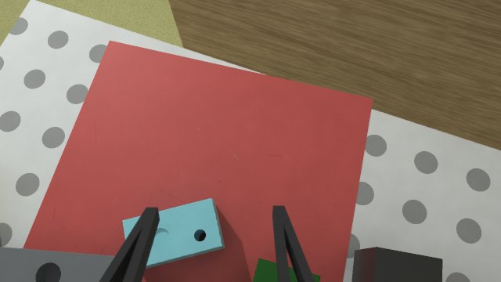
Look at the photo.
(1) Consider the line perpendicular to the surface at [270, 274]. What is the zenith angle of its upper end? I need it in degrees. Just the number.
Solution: 0
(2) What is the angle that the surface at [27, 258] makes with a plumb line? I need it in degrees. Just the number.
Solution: 90
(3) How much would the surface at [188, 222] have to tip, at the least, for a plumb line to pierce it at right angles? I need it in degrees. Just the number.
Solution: 0
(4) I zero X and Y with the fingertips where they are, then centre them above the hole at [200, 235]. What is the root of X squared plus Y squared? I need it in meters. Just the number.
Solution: 0.04
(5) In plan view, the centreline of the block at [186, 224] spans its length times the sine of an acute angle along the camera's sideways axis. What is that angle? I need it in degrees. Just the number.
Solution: 77
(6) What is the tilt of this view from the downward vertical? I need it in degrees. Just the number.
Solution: 18
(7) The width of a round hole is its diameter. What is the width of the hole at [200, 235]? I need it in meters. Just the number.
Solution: 0.01
